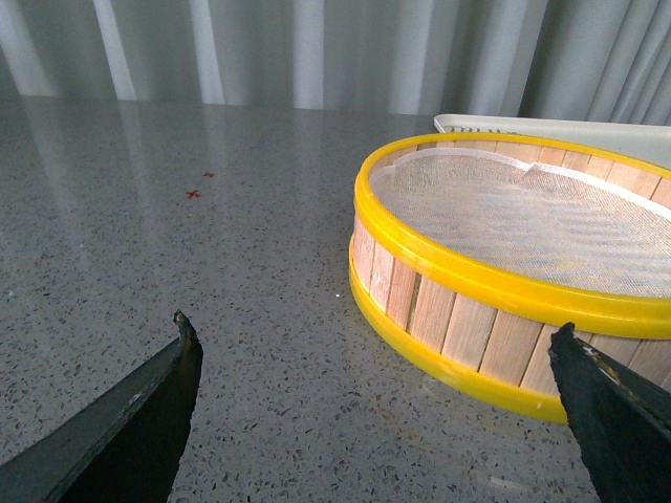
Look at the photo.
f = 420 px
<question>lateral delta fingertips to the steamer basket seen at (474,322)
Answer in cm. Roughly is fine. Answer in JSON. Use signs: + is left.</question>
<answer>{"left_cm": -5}</answer>
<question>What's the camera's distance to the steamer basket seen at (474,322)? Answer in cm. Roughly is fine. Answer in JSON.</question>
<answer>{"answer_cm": 18}</answer>
